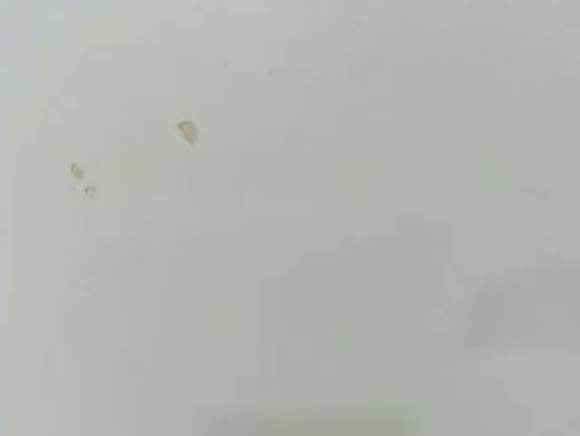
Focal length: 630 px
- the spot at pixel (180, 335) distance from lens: 10.5 inches
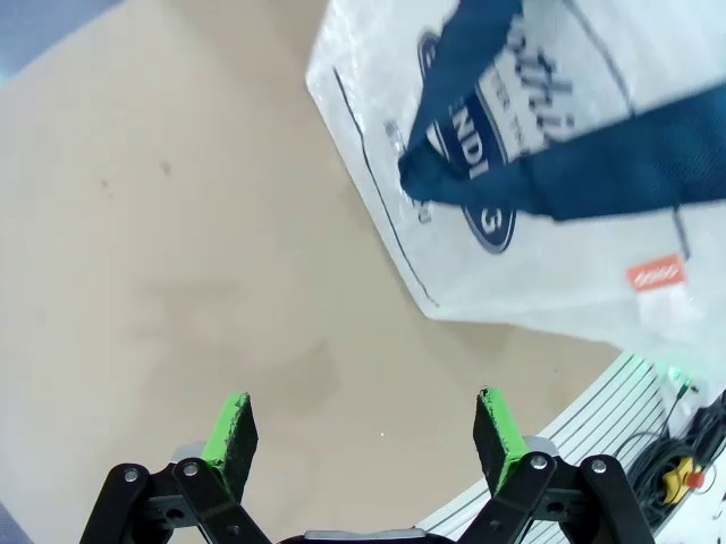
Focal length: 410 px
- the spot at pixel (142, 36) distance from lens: 11.7 inches
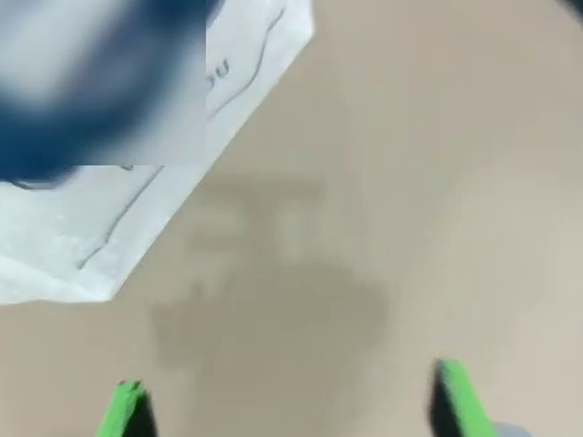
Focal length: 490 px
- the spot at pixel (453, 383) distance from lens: 4.7 inches
